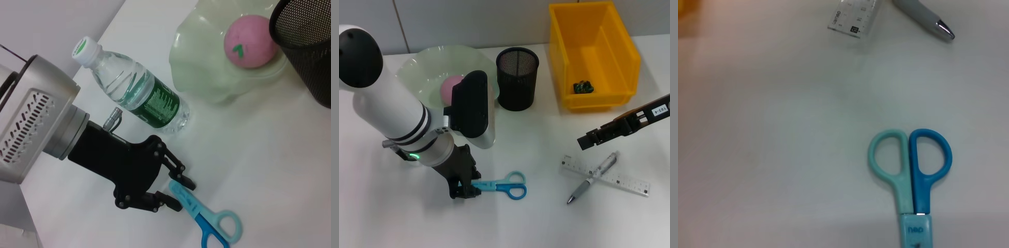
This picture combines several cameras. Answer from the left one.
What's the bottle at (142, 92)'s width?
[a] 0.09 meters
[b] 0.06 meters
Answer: [b]
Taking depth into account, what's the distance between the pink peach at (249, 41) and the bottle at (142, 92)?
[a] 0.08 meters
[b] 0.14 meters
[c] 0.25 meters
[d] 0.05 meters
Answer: [b]
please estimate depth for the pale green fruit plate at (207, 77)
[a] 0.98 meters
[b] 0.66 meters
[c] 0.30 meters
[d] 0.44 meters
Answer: [d]
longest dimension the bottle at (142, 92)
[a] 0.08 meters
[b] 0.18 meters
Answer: [b]
